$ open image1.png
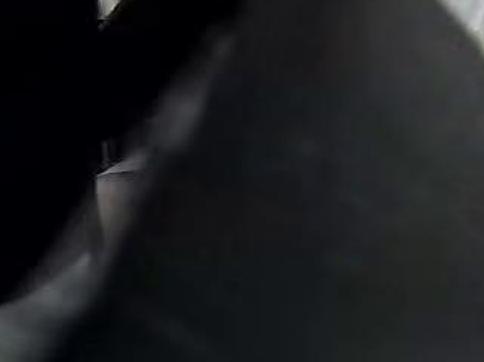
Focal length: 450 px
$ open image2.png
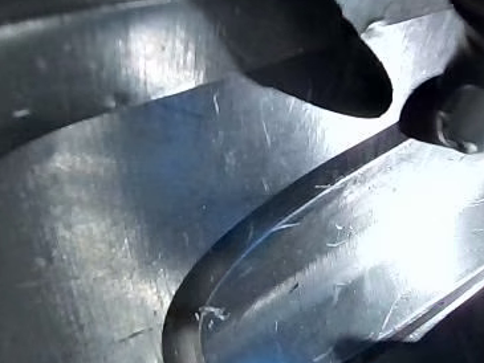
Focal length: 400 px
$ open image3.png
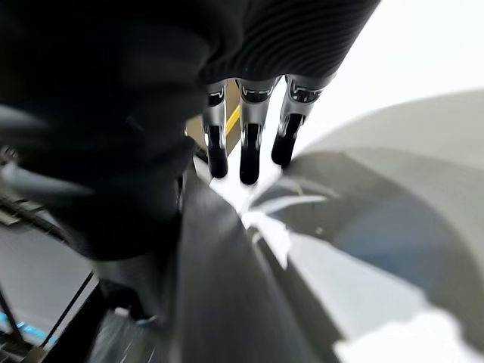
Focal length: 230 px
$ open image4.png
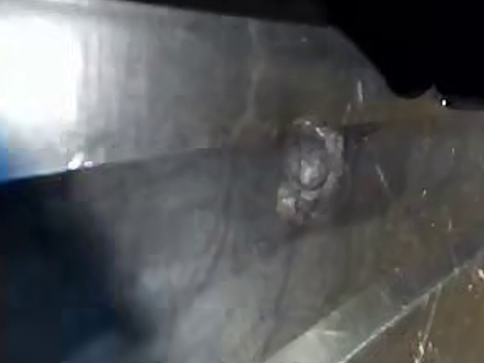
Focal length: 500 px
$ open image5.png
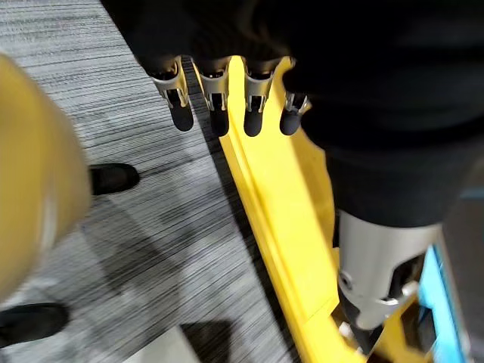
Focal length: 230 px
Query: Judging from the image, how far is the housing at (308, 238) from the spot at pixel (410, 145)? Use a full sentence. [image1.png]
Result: The straight-line distance between the housing at (308, 238) and the spot at pixel (410, 145) is 0.026 m.
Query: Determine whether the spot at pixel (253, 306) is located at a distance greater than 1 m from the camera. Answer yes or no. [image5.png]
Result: No.
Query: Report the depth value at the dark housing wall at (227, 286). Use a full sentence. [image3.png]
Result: The z-distance from the camera to the dark housing wall at (227, 286) is 0.088 m.
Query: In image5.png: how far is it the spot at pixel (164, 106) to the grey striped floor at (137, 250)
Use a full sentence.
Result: A straight line from the spot at pixel (164, 106) to the grey striped floor at (137, 250) would be 0.354 m long.
